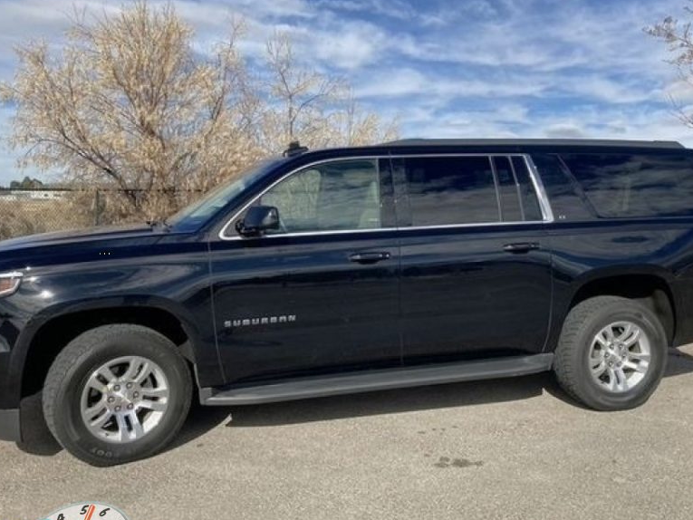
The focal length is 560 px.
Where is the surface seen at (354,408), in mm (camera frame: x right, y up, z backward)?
(63, -1144, -4293)

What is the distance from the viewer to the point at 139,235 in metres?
3.65

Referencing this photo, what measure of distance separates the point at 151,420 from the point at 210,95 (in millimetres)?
11884

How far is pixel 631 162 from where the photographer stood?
446 centimetres

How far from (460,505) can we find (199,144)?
40.1 ft

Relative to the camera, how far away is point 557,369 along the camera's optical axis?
13.8ft

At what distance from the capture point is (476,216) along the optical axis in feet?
13.3

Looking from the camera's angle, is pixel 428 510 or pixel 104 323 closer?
pixel 428 510

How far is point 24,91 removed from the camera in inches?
501

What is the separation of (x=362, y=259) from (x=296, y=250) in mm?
447

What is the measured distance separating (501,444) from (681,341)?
1.93 m

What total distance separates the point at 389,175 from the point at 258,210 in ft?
3.28

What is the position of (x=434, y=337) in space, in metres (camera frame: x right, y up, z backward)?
(0.62, -0.54, -3.90)

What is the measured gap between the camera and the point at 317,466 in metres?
3.40

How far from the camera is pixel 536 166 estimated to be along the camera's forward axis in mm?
4246

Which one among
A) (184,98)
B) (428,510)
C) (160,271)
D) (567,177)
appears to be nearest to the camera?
(428,510)

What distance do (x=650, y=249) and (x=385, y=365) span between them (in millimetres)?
2236

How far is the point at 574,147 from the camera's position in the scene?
438cm

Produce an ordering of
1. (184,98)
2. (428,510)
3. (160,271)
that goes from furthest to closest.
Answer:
(184,98) > (160,271) > (428,510)

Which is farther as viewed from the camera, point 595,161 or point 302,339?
point 595,161

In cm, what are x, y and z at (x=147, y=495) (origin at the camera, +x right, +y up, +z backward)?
(-111, -131, -311)

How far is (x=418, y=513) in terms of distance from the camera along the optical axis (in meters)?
2.87
